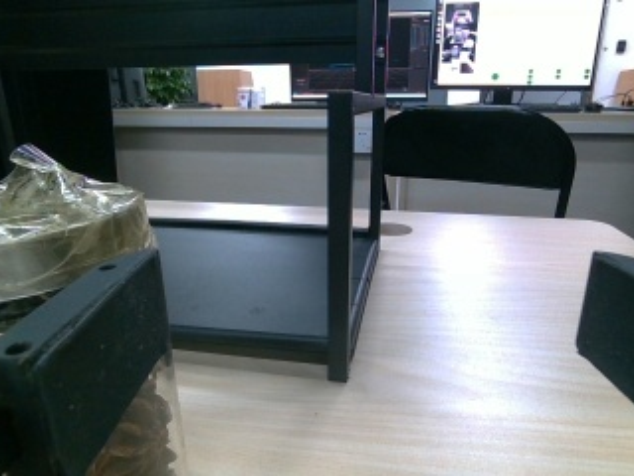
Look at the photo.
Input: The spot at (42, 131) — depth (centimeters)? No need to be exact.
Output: Around 149 centimeters
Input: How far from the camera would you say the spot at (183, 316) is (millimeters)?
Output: Around 268 millimeters
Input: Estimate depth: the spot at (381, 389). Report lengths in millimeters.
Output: Around 210 millimeters
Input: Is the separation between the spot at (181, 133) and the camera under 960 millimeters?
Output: No
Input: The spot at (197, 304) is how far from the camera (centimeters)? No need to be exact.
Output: Around 29 centimeters
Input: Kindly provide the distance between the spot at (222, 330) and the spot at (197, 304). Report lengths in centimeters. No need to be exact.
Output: Around 5 centimeters
